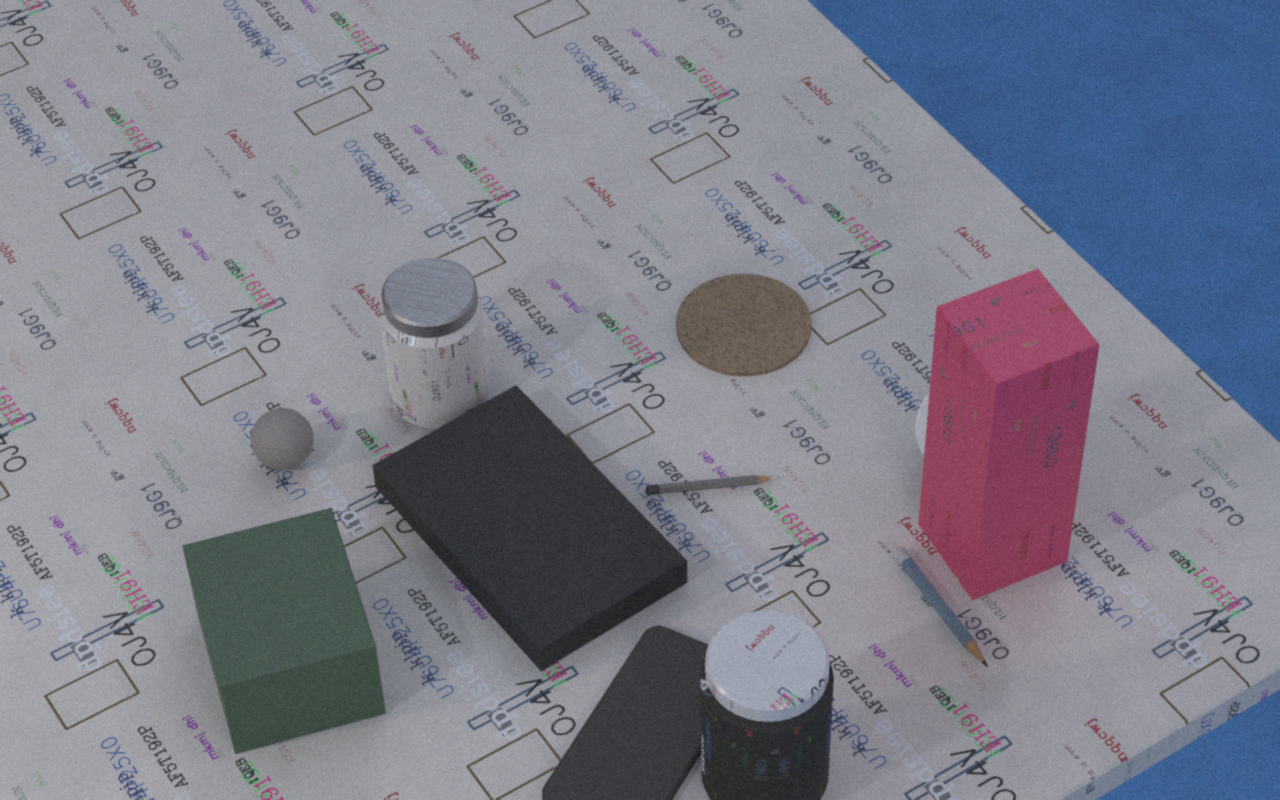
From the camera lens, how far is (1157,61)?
3.326 metres

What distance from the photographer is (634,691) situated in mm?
1819

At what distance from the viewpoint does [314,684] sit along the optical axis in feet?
5.823

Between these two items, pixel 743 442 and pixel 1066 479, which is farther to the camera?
pixel 743 442

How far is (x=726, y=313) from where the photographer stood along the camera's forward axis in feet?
6.701

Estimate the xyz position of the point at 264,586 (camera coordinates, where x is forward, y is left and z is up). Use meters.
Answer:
(1.798, 0.237, -0.118)

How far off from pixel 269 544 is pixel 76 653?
15.4 cm

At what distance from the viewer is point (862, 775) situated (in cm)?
178.3

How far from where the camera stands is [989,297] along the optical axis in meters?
1.758

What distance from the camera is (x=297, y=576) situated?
1.802 meters

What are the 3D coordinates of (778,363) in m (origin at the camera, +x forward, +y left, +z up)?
(2.009, -0.098, 0.026)

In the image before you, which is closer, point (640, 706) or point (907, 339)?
point (640, 706)

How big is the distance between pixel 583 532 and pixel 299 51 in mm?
560

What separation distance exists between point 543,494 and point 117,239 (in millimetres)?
422

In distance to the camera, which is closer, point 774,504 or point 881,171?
point 774,504

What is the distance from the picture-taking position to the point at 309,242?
2.104 metres
